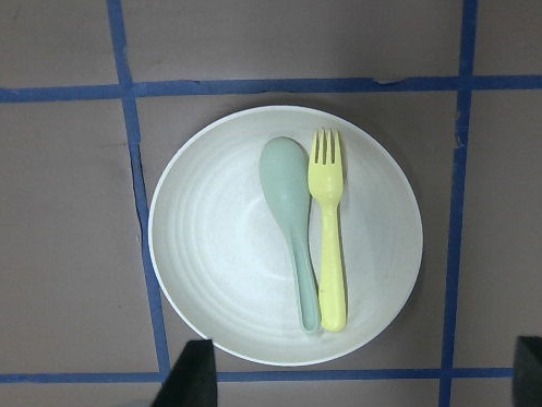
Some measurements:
Hey, how wide's the plate located at x=220, y=254? Give it in meters. Leave out the unit.
0.201
Estimate the distance that separates the plate located at x=220, y=254 and the fork located at x=326, y=157. Give it in meters. Leave out the unit.
0.116
